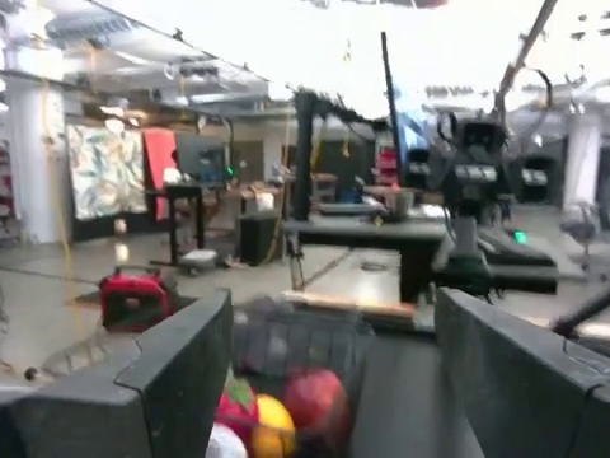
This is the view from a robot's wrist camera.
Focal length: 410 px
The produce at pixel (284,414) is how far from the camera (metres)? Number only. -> 0.44
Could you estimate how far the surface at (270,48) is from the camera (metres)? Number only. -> 4.57
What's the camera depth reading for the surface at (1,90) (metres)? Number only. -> 5.09
